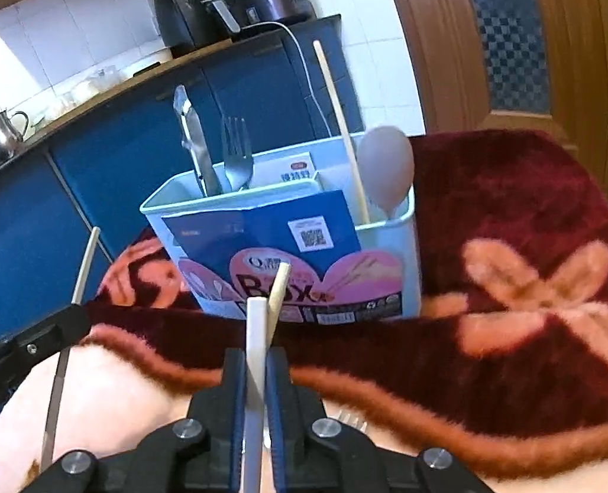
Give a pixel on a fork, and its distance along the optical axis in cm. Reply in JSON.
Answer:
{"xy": [236, 152], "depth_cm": 26.4}

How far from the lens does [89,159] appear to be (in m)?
0.654

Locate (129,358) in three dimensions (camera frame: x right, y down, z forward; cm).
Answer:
(-14.7, 9.6, 27.4)

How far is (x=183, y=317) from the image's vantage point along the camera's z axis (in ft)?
0.990

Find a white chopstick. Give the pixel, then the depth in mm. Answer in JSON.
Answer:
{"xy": [254, 335], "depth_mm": 119}

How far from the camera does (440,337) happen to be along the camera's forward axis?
0.218 metres

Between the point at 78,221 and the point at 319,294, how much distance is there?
25.51 inches

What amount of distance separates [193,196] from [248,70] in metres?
0.842

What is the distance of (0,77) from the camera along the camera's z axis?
0.759m

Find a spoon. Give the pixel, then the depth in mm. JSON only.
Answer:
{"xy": [387, 170], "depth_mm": 164}

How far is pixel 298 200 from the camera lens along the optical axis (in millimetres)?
185

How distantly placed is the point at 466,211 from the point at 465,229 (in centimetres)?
3.0

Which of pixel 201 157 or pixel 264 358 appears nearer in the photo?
pixel 264 358

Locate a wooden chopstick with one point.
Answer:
[278, 294]

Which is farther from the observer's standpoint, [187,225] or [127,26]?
[127,26]

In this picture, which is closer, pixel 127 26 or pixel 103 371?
pixel 103 371

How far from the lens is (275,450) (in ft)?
0.243

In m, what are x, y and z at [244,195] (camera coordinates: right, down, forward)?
(-0.034, -0.030, 0.210)

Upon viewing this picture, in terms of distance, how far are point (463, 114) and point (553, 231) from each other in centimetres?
121.4

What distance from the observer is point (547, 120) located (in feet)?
3.580

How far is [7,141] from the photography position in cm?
76.1
